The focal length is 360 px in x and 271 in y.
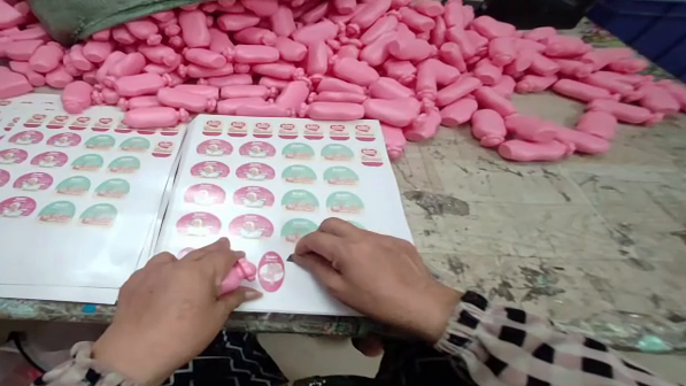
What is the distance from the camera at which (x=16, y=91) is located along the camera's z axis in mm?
444

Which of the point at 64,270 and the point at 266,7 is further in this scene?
the point at 266,7

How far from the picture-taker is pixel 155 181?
1.298ft

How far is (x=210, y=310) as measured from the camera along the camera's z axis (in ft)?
0.799

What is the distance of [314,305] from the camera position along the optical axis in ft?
1.061

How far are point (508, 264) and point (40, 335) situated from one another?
60.1cm

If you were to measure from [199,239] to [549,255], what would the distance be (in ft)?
1.204

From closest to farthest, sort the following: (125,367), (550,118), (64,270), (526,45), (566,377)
(125,367) → (566,377) → (64,270) → (550,118) → (526,45)

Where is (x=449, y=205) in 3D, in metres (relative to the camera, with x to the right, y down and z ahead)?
(0.119, 0.018, 0.477)

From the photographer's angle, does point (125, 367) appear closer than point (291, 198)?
Yes

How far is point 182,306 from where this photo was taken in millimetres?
229

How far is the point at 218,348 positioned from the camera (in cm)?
37.5

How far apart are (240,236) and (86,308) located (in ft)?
0.552

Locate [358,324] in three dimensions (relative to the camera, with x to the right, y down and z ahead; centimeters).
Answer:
(1.1, 15.9, 35.2)

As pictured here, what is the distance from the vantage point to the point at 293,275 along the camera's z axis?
1.107 ft

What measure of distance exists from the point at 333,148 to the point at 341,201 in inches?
4.08

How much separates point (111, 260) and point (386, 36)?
0.589 meters

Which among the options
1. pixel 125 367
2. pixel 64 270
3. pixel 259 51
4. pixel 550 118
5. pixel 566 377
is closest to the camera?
pixel 125 367

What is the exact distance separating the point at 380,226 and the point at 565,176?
291 millimetres

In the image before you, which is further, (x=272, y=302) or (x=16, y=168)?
(x=16, y=168)

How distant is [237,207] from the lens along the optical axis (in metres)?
0.372

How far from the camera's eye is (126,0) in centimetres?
43.6

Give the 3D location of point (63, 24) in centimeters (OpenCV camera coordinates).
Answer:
(-41.7, -34.2, 44.8)
